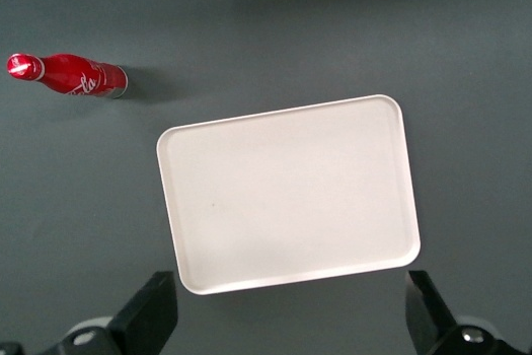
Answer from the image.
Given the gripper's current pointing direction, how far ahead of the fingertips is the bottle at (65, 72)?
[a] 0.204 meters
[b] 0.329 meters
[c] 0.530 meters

[b]

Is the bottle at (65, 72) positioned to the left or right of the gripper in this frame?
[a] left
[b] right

[a]

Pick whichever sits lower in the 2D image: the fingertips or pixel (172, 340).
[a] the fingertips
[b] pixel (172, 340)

[b]

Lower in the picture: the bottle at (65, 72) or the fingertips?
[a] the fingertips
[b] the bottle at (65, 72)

[a]

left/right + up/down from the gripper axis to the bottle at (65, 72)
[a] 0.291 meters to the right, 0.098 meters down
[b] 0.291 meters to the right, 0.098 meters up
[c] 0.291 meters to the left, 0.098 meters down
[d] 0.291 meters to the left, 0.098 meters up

[d]

